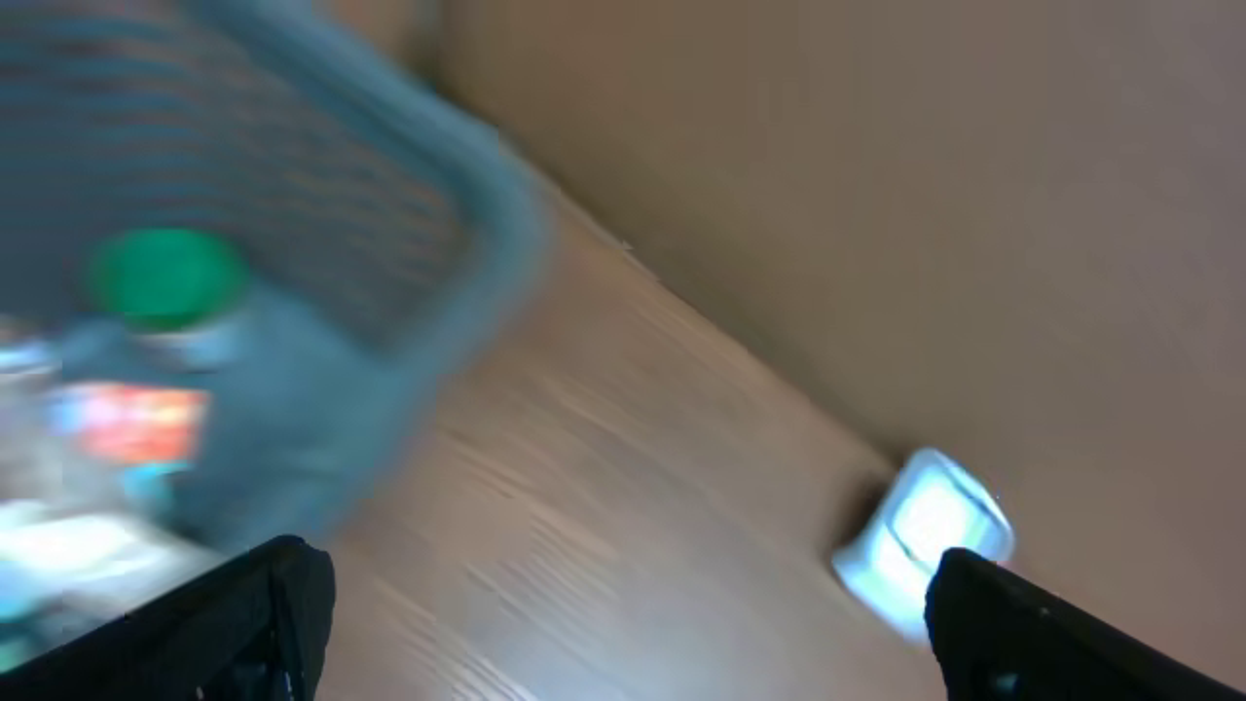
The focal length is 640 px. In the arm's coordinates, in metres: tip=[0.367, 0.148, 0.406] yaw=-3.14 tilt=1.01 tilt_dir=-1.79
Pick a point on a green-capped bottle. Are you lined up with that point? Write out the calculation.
Green-capped bottle: at (174, 293)
Where the gripper would land, going straight down: (421, 675)
Offset right in the picture: about -0.191 m
Offset up in the picture: about 0.205 m
Picture right, in the arm's axes = (cos(yaw), sin(yaw)) = (cos(-3.14), sin(-3.14)) = (-1.000, -0.002)
Picture up, in the arm's axes = (-sin(yaw), cos(yaw)) = (0.002, -1.000)
Move = offset right * picture right + offset up * picture up = -0.191 * (-1.000, -0.002) + 0.205 * (0.002, -1.000) = (0.191, -0.205) m
Target = tip + move = (0.367, 0.148) + (0.191, -0.205) = (0.558, -0.057) m
Length of the move = sqrt(0.191^2 + (-0.205)^2) = 0.280 m
Lined up (within 0.02 m)? 0.280 >= 0.02, so no
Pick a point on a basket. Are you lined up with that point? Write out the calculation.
Basket: at (458, 215)
Where the gripper would land, going straight down: (421, 675)
Offset right in the picture: about -0.031 m (measured in the arm's xy plane; from this camera angle, the point appears right of the landing spot)
Offset up in the picture: about 0.192 m
Picture right, in the arm's axes = (cos(yaw), sin(yaw)) = (cos(-3.14), sin(-3.14)) = (-1.000, -0.002)
Picture up, in the arm's axes = (-sin(yaw), cos(yaw)) = (0.002, -1.000)
Move = offset right * picture right + offset up * picture up = -0.031 * (-1.000, -0.002) + 0.192 * (0.002, -1.000) = (0.031, -0.192) m
Target = tip + move = (0.367, 0.148) + (0.031, -0.192) = (0.398, -0.044) m
Length of the move = sqrt(0.031^2 + (-0.192)^2) = 0.194 m
Lined up (within 0.02 m)? 0.194 >= 0.02, so no
